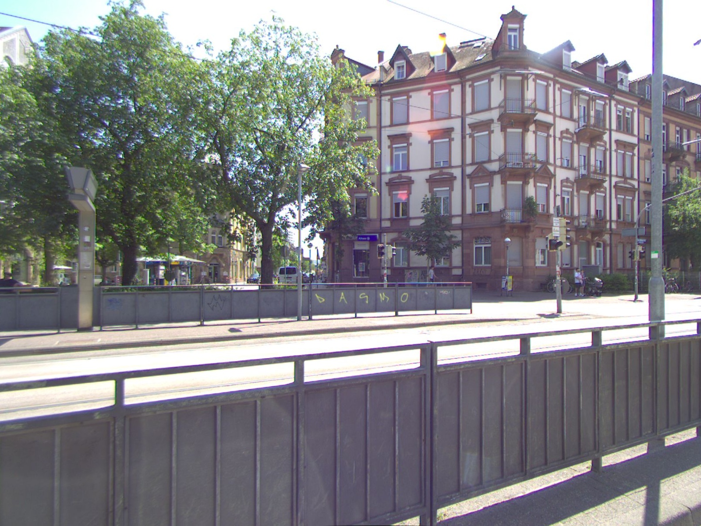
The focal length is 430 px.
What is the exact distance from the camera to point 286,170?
19816mm

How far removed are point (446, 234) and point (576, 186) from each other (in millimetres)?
12289

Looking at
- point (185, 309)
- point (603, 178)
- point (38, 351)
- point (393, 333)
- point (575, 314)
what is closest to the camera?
point (38, 351)

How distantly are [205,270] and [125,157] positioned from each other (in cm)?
4557

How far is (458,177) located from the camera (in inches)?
1262

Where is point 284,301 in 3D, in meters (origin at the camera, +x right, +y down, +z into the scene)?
(-1.80, 1.01, 11.97)

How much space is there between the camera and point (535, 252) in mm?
30654

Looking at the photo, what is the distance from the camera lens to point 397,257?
113ft

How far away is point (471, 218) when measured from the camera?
102 feet

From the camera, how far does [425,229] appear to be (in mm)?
27713

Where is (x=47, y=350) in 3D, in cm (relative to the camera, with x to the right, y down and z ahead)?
(-539, 150, 808)

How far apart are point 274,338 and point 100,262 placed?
50.6 metres

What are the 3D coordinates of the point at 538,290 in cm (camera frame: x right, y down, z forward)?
(1255, 175, 2803)

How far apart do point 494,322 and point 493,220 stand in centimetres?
1983

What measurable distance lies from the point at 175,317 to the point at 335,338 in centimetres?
426

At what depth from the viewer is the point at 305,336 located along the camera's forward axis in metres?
9.56

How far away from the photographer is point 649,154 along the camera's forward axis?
11.3 feet

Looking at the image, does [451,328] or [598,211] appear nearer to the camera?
[451,328]

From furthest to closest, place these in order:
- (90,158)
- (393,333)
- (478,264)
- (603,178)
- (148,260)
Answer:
1. (148,260)
2. (603,178)
3. (478,264)
4. (90,158)
5. (393,333)

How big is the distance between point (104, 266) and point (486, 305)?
6205cm

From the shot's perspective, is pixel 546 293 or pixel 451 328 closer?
pixel 451 328

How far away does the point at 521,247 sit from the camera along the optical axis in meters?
29.8
